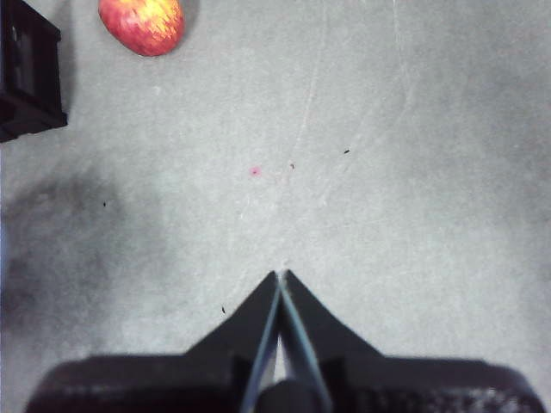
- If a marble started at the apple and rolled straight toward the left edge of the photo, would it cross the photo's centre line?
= no
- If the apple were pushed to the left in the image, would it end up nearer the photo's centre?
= no
